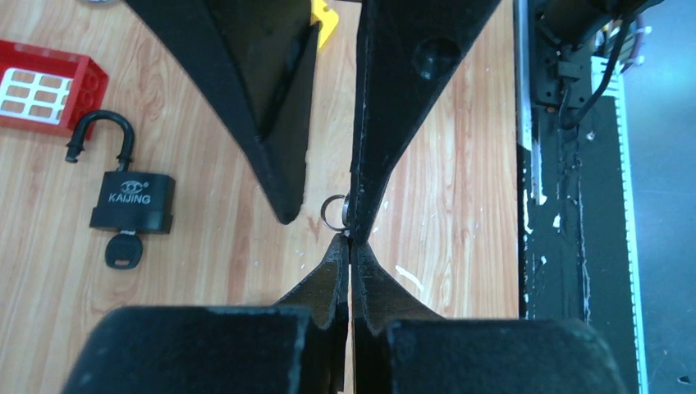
Taking leftward in the camera view as positive, is the sideways position of the black padlock minus that of the gripper negative or positive?
A. positive
B. negative
=> A
Would an arrow drawn from the gripper pointing away from the black-headed key at (123, 250) aim to the right or left?
A. left
B. right
=> B
Of the two sideways gaps around the black padlock, is the gap to the left border the larger one?
A. no
B. yes
=> A
